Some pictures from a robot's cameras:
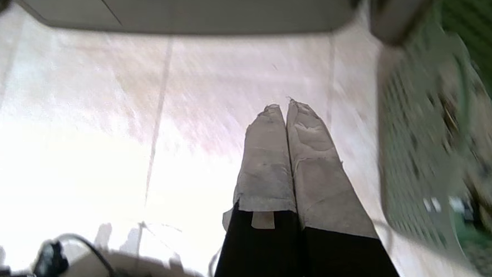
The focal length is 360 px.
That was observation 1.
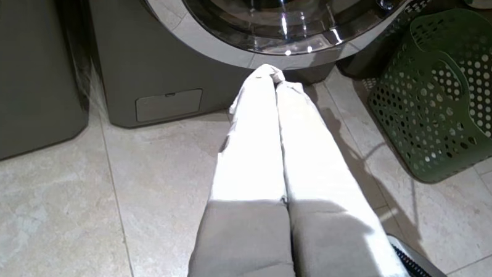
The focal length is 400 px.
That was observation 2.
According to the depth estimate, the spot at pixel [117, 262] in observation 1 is 27.1 inches from the camera.
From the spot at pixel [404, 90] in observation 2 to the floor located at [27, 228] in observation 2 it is 39.8 inches.
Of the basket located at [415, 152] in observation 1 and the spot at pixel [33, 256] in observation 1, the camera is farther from the spot at pixel [33, 256] in observation 1.
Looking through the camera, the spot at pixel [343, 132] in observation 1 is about 28.3 inches away.
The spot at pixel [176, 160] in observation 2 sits 42.8 inches from the camera.
